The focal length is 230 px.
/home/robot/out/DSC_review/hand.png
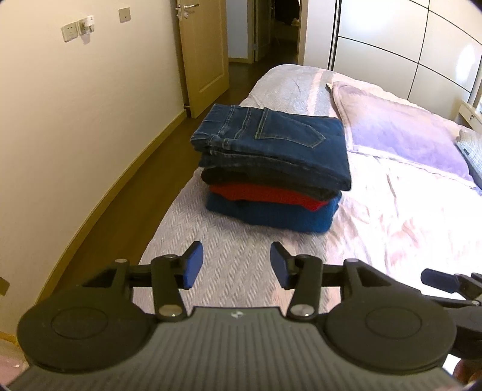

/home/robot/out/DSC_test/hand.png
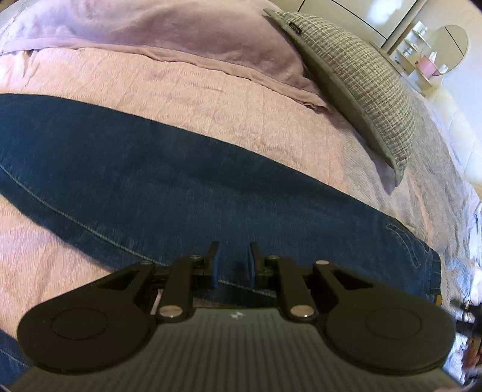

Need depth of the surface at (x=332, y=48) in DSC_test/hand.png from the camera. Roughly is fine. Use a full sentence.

Measured from the camera, the surface at (x=332, y=48) in DSC_test/hand.png is 297 millimeters away.

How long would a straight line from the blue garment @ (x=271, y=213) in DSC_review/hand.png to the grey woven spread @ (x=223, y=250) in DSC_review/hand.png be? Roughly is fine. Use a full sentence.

The blue garment @ (x=271, y=213) in DSC_review/hand.png and the grey woven spread @ (x=223, y=250) in DSC_review/hand.png sit about 132 millimeters from each other.

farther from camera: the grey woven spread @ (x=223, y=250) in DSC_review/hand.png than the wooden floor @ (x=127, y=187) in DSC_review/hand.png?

No

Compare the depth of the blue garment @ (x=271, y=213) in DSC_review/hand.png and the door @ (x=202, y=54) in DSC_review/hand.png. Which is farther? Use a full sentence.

Between the door @ (x=202, y=54) in DSC_review/hand.png and the blue garment @ (x=271, y=213) in DSC_review/hand.png, the one that lies farther from the camera is the door.

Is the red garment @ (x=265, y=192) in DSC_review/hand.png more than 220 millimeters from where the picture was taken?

Yes

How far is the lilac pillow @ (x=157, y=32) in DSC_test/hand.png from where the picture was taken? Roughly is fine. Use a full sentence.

Judging by eye, the lilac pillow @ (x=157, y=32) in DSC_test/hand.png is 284 millimeters from the camera.

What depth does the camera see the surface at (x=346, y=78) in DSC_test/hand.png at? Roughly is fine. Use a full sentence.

The surface at (x=346, y=78) in DSC_test/hand.png has a depth from the camera of 310 millimeters.

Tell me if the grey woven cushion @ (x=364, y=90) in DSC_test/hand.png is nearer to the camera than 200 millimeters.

No

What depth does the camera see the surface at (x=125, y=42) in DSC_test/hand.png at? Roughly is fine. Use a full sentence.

The estimated depth of the surface at (x=125, y=42) in DSC_test/hand.png from the camera is 284 millimeters.

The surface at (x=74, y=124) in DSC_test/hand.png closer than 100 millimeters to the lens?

No

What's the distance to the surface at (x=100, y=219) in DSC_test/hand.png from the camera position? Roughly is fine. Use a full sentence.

Judging by eye, the surface at (x=100, y=219) in DSC_test/hand.png is 168 millimeters from the camera.

